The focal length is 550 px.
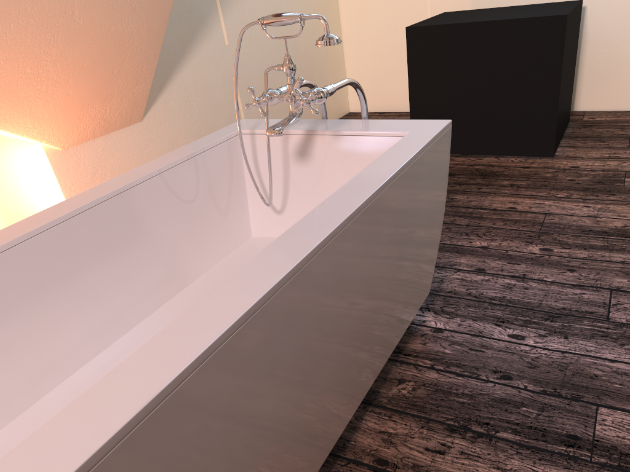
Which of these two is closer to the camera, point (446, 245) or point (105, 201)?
point (105, 201)

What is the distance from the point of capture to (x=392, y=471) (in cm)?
137

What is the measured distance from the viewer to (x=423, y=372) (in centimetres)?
167

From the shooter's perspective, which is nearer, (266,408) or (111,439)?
(111,439)

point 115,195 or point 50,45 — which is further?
point 50,45

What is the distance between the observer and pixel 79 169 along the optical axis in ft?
8.22

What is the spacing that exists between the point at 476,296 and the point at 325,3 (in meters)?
3.18

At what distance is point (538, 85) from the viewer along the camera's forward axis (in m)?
3.06

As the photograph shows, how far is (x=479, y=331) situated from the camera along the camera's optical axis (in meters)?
1.82

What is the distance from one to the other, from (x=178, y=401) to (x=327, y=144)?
1.21 m

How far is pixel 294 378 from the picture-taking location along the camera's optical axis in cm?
103

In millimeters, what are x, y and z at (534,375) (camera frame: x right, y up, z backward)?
(646, -347, -1601)

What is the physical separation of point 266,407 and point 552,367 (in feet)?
3.41

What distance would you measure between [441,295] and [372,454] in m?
0.78

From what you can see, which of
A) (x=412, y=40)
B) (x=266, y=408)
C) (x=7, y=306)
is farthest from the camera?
(x=412, y=40)

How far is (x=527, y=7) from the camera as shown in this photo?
3.41 meters

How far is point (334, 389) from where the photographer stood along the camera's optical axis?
1234mm

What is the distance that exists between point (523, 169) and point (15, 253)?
8.79ft

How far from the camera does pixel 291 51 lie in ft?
12.9

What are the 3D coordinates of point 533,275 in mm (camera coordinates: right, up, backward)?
(834, -68, -2080)

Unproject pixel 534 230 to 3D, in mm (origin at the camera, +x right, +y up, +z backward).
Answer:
(969, 119, -2408)

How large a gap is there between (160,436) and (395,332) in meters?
0.99

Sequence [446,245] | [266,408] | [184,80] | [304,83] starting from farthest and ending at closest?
[184,80], [446,245], [304,83], [266,408]
